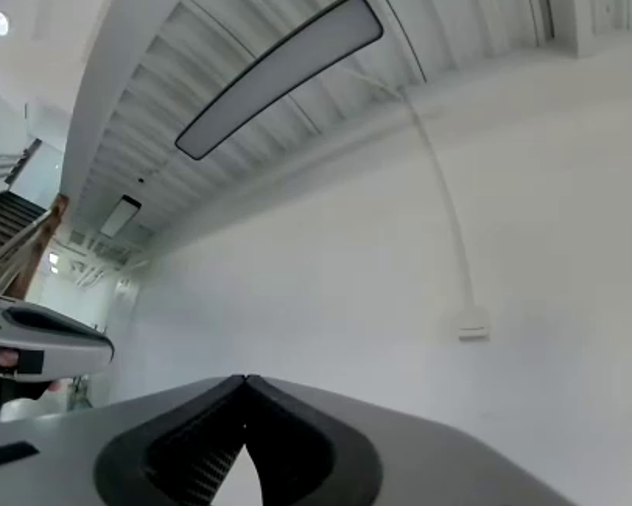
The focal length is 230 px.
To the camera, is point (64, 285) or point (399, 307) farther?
point (64, 285)

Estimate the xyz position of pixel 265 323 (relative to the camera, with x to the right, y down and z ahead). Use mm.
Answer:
(-223, 324, 1037)

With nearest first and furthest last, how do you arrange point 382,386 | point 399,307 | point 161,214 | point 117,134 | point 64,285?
point 382,386 < point 399,307 < point 117,134 < point 161,214 < point 64,285

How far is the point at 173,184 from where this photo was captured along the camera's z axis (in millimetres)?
1826

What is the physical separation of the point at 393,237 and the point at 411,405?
0.56m

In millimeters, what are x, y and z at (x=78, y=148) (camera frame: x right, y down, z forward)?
(-1757, -871, 1140)

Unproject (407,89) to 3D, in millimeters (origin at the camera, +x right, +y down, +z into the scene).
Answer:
(542, -881, 1182)

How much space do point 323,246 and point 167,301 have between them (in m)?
1.44

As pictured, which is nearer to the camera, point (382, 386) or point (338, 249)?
point (382, 386)

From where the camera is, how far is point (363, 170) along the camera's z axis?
3.674ft

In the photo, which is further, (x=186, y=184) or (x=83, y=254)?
(x=83, y=254)

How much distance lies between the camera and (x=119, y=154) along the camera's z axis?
143.9 cm

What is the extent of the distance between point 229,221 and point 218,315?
70.1 centimetres

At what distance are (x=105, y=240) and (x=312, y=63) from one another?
144.13 inches

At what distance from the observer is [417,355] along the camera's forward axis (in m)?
0.68

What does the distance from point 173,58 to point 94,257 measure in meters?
3.73

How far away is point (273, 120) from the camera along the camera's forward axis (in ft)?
4.53

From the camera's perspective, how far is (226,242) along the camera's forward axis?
1511 millimetres

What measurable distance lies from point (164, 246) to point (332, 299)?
214.3 centimetres

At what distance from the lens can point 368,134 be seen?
120.6cm

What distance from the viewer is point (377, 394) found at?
0.68 m

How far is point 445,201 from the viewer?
33.15 inches

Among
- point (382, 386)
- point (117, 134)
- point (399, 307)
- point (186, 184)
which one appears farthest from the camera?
point (186, 184)
